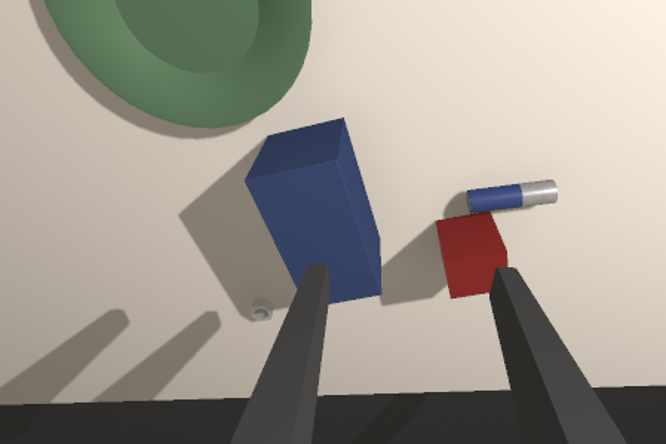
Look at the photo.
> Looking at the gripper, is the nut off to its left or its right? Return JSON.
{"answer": "left"}
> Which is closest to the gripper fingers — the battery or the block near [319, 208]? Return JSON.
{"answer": "block"}
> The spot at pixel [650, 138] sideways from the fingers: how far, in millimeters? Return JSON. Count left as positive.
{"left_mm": -185}
